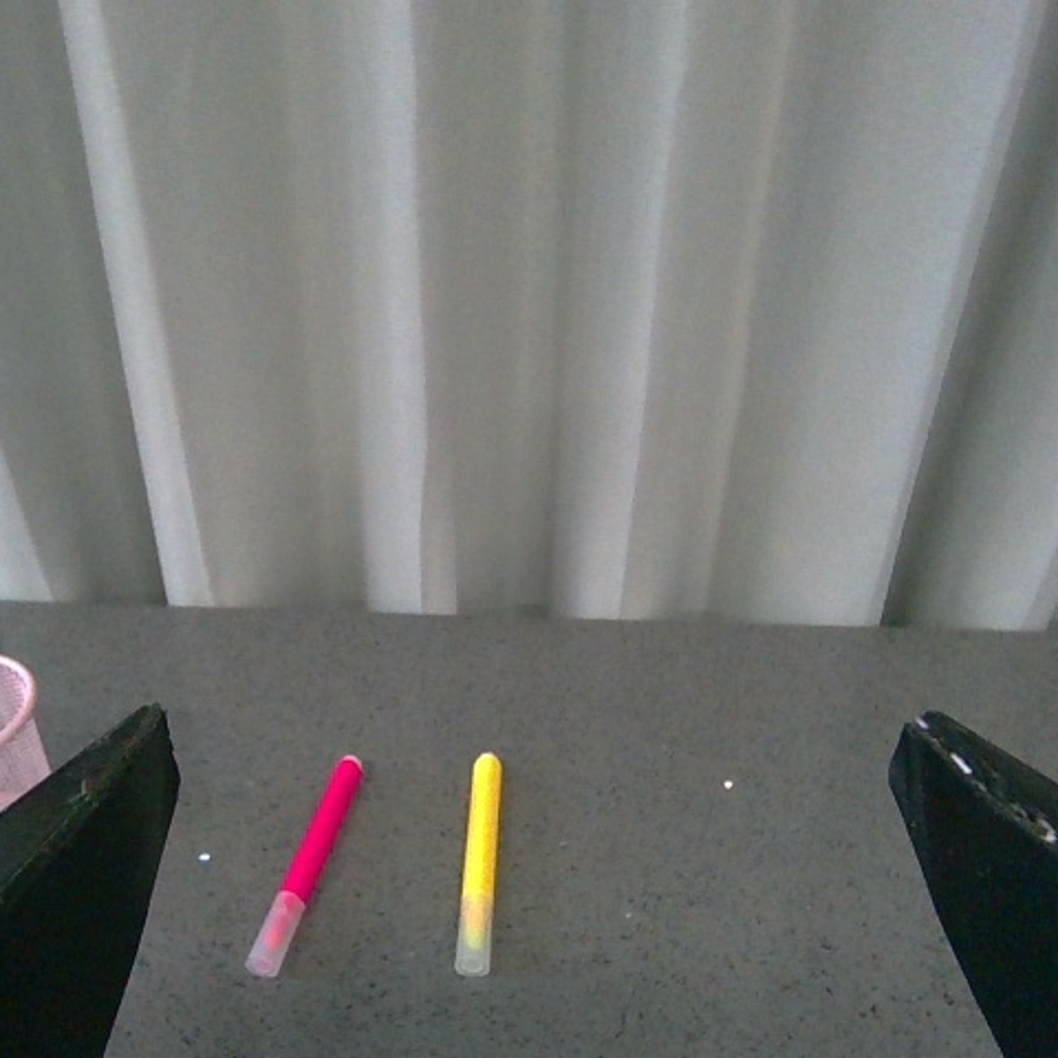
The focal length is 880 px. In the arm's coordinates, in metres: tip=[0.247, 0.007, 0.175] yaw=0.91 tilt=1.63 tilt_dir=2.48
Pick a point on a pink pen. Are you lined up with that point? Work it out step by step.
Pink pen: at (274, 942)
Spot straight below the gripper: below the image
Gap right in the image ≈ -0.096 m
Gap up in the image ≈ 0.195 m
Image right, in the arm's axes = (cos(yaw), sin(yaw)) = (cos(0.91), sin(0.91)) = (0.614, 0.790)
Image up, in the arm's axes = (-sin(yaw), cos(yaw)) = (-0.790, 0.614)
Move = gap right · image right + gap up · image up = -0.096 · (0.614, 0.790) + 0.195 · (-0.790, 0.614) = (-0.213, 0.044) m
Goal = tip + move = (0.247, 0.007) + (-0.213, 0.044) = (0.034, 0.051) m
Length of the move = √((-0.213)² + 0.044²) = 0.217 m
Lined up (within 0.02 m)? 0.217 ≥ 0.02, so no
